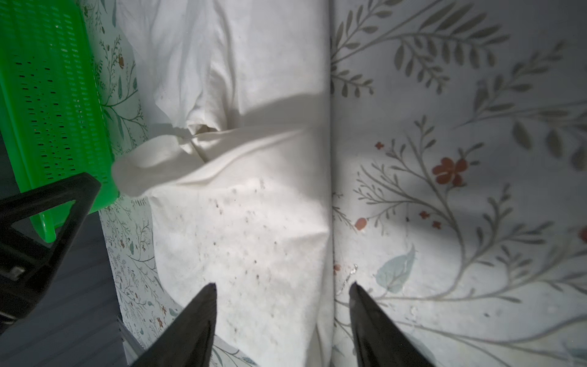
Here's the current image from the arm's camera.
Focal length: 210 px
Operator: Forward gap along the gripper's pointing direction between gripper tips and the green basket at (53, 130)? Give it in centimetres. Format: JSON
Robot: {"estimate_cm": 22.4}
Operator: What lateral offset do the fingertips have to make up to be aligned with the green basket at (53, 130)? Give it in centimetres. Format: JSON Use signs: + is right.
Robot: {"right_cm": -31.4}
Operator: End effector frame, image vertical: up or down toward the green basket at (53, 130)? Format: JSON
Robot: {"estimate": "up"}
